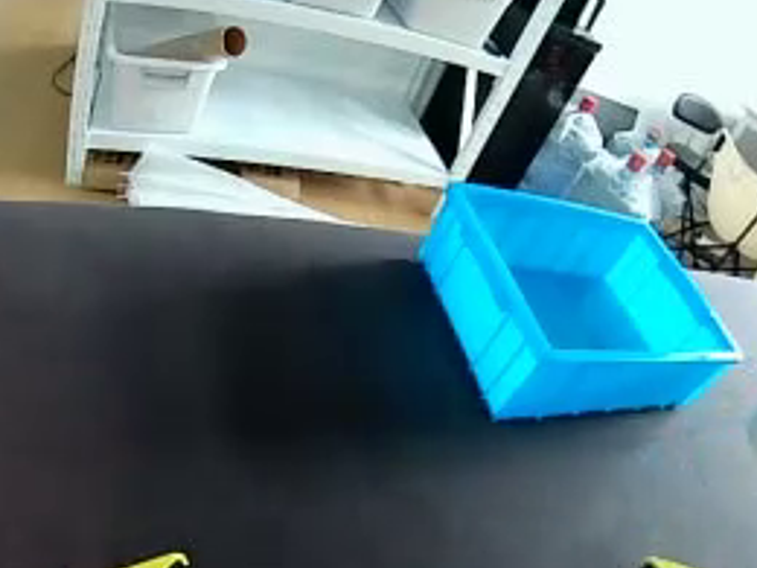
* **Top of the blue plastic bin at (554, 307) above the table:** 7 cm
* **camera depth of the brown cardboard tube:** 128 cm
